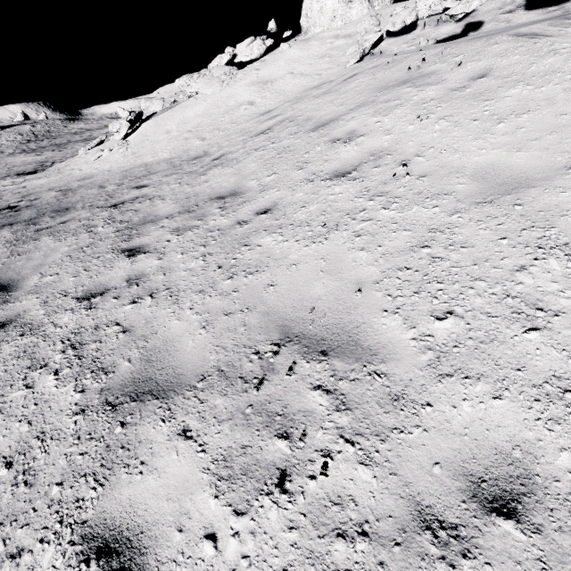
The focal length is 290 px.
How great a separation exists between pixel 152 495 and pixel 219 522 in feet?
1.73

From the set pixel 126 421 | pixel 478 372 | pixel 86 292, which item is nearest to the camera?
pixel 478 372

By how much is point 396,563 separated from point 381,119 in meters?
5.85

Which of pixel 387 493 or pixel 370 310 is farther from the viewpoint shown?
pixel 370 310

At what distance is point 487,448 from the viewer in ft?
5.89

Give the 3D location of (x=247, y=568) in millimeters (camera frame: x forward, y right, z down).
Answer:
(1600, -212, 1587)

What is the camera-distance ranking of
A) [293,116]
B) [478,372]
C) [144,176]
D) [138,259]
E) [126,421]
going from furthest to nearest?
1. [144,176]
2. [293,116]
3. [138,259]
4. [126,421]
5. [478,372]

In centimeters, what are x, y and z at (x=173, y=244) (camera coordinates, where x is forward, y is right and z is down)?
(465, -182, -66)

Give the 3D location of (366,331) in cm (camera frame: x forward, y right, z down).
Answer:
(243, 69, 39)

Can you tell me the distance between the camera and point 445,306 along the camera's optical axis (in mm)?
2340

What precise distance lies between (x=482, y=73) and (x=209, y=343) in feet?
20.2

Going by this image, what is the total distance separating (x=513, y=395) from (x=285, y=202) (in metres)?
3.71

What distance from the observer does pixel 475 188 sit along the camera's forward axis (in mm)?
3217

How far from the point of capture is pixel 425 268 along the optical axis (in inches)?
106

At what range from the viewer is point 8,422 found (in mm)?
2695

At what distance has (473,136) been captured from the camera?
3.95m

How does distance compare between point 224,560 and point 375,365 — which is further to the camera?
point 375,365

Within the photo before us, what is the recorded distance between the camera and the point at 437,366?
2.11 m

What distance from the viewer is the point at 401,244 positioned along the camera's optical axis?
119 inches

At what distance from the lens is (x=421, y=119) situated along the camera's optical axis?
4258 mm

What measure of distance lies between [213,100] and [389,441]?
43.8 ft

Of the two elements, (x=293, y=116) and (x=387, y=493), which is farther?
(x=293, y=116)

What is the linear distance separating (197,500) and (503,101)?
6.02 metres
